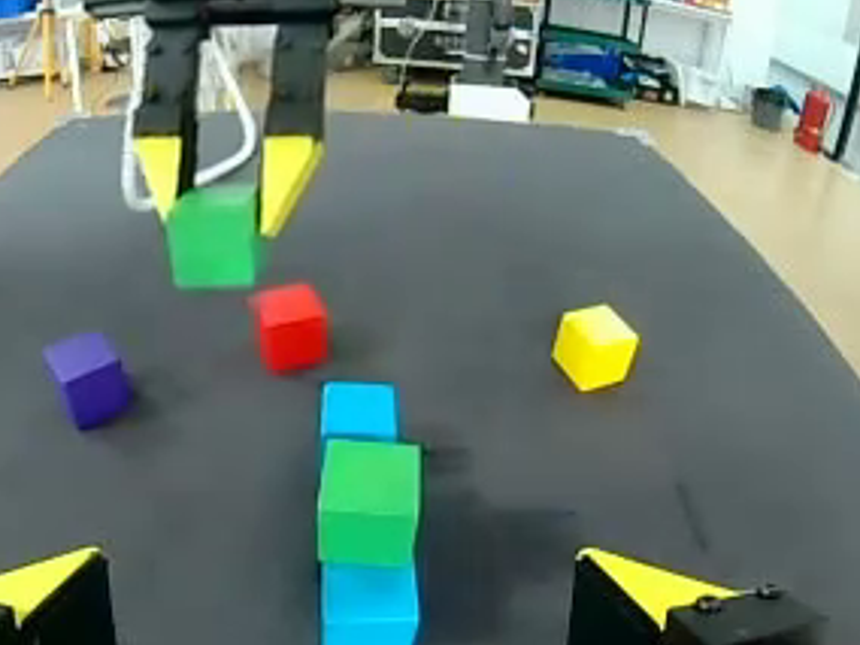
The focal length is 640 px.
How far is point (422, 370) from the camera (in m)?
0.33
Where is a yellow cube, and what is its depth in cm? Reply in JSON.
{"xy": [598, 343], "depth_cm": 30.5}
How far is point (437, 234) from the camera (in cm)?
45.0
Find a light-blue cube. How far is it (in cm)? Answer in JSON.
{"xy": [367, 607], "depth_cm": 18.7}
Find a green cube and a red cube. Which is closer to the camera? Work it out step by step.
Green cube: pixel (367, 492), depth ≈ 18.8 cm
Red cube: pixel (289, 310), depth ≈ 31.6 cm
Compare the depths: 18.8 < 31.6
Closer: green cube
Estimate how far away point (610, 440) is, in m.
0.29
